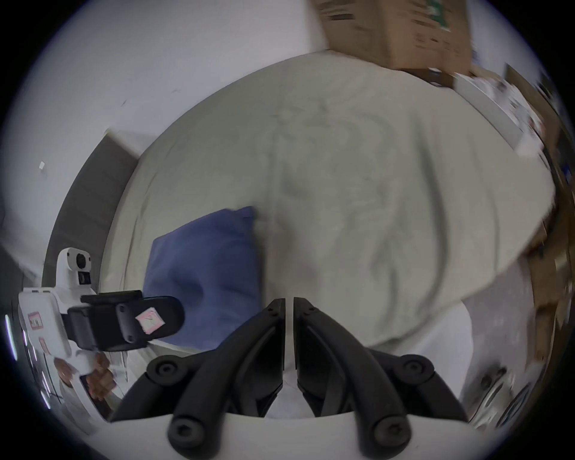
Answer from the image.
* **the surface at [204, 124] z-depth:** 49.7 cm.
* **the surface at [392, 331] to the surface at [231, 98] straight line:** 82.8 cm.
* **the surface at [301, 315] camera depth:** 8.3 cm.
